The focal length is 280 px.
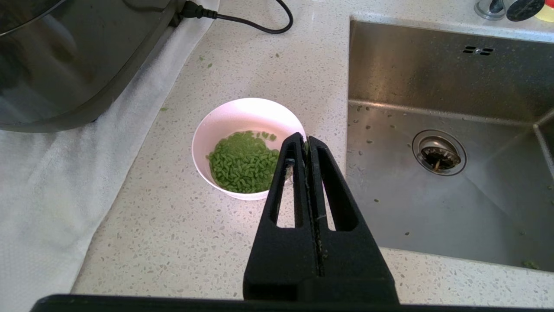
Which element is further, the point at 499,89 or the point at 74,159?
the point at 499,89

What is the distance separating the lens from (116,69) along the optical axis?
287mm

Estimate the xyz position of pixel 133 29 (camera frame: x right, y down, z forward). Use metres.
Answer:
(-0.158, -0.140, 0.302)

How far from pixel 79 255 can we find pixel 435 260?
354 mm

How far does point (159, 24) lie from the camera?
351 mm

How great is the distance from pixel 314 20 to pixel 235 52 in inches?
5.49

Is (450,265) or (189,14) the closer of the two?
(450,265)

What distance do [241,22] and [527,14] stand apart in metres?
0.46

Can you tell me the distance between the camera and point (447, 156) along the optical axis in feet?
1.79

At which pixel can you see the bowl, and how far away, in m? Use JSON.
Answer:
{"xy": [247, 147], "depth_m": 0.319}

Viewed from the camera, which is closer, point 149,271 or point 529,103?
point 149,271

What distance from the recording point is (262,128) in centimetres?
32.4

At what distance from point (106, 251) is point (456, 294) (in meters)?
0.34

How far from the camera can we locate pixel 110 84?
28.2 cm

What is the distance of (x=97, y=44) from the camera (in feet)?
0.84

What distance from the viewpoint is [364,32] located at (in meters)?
0.48

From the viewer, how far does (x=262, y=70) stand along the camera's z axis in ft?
1.26

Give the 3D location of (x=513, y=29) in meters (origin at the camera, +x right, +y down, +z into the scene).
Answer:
(0.387, -0.210, 0.452)
